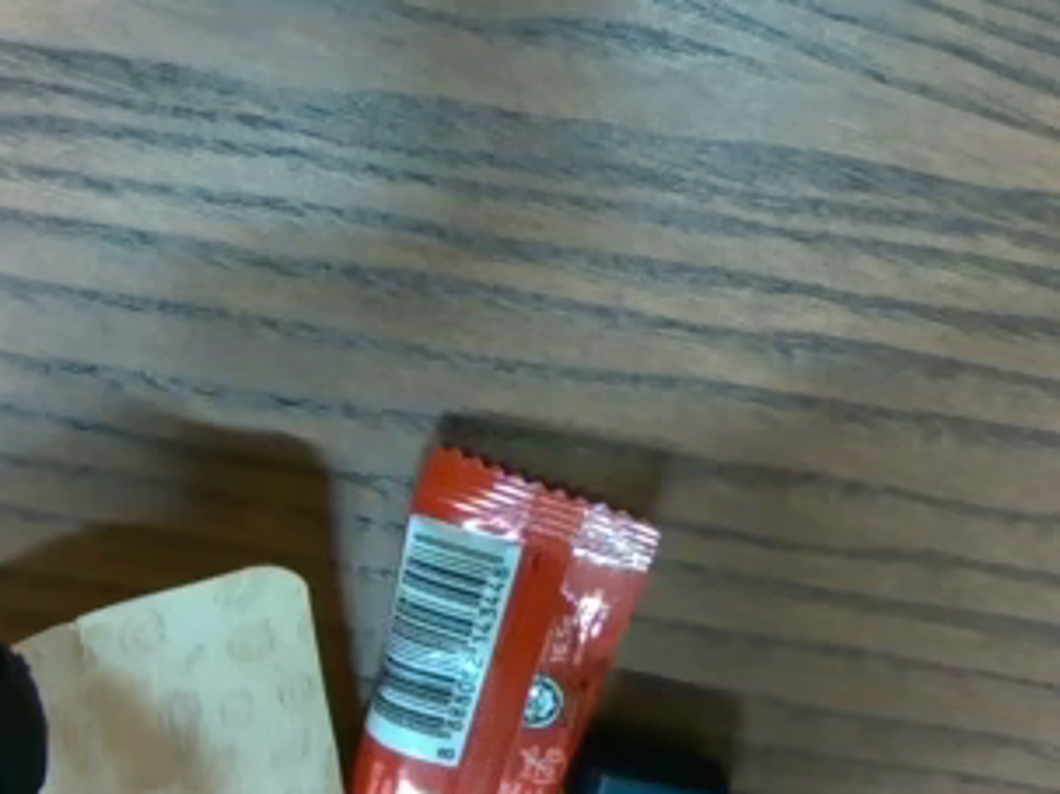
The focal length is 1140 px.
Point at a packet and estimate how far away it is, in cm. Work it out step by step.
Position in the image: (523, 557)
Edge pixels: (383, 674), (577, 746)
Size in the image = √((577 - 383)² + (746 - 674)²) = 207 px
Physical size ≈ 2.9 cm
Distance = focal length · physical size / size in the image = 1140 · 2.9 / 207 = 16.0 cm
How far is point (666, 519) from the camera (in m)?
0.163
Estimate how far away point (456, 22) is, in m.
0.147
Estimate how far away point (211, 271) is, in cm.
15.1
